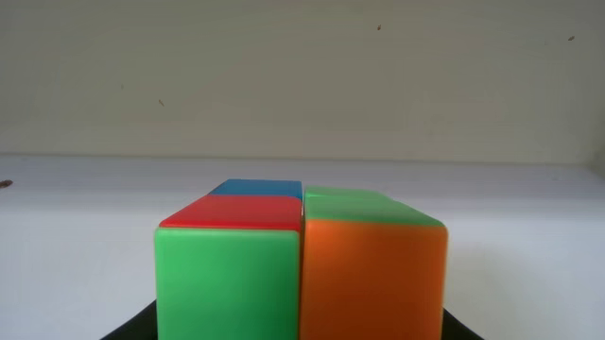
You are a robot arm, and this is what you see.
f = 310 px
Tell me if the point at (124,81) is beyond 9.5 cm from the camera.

yep

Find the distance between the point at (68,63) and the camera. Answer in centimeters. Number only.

20.5

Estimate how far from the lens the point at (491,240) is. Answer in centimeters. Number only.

19.8

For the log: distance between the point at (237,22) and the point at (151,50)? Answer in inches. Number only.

2.4

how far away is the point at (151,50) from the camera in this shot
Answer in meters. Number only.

0.206

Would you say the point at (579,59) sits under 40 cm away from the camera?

yep

